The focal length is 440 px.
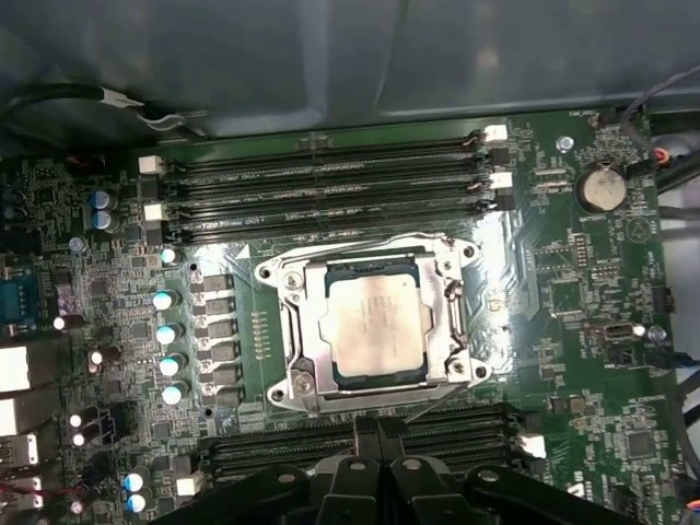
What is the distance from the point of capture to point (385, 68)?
0.494 feet

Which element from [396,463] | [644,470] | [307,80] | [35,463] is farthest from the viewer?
[644,470]

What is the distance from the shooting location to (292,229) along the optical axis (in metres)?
0.197

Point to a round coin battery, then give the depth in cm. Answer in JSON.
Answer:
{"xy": [602, 188], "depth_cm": 19.9}

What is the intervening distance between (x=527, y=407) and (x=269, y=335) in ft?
0.410

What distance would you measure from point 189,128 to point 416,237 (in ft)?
0.365

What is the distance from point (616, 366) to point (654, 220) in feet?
0.239

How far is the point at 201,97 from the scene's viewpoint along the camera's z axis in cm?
16.3

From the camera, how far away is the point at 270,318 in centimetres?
19.7

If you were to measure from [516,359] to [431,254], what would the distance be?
0.212ft

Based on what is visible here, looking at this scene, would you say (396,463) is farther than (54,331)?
No

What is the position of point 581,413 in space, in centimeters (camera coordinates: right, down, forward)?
(11.1, 6.9, 20.4)

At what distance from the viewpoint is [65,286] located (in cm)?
19.2

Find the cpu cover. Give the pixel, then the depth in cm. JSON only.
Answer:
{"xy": [308, 327], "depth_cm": 19.2}

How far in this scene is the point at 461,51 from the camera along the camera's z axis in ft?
0.472

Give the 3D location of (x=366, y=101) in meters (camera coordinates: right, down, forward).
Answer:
(0.008, -0.068, 0.178)

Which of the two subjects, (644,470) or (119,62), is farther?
(644,470)

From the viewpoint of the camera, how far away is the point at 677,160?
218 millimetres

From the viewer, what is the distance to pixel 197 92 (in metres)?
0.159
